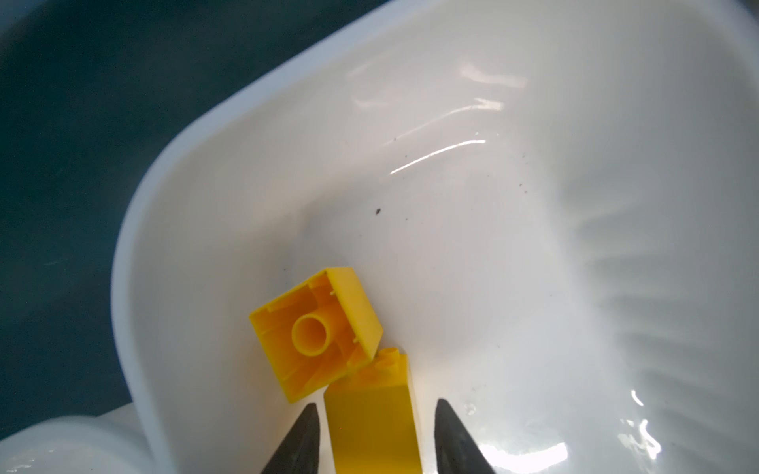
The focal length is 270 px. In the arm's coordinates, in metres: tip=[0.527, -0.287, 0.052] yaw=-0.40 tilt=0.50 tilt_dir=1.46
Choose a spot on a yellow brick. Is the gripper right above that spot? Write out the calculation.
Yellow brick: pixel (374, 414)
Spot straight below the gripper: (372, 413)
Gap right in the picture ≈ 0.001 m
Gap up in the picture ≈ 0.003 m
Picture right, in the arm's axes = (cos(yaw), sin(yaw)) = (cos(-0.40), sin(-0.40)) = (0.921, -0.389)
Picture up, in the arm's axes = (-sin(yaw), cos(yaw)) = (0.389, 0.921)
Move = gap right * picture right + gap up * picture up = 0.001 * (0.921, -0.389) + 0.003 * (0.389, 0.921) = (0.002, 0.002) m
Target = tip + move = (0.527, -0.287) + (0.002, 0.002) = (0.529, -0.285) m
Distance to move = sqrt(0.002^2 + 0.002^2) = 0.003 m
Lined up (within 0.02 m)? 0.003 < 0.02, so yes
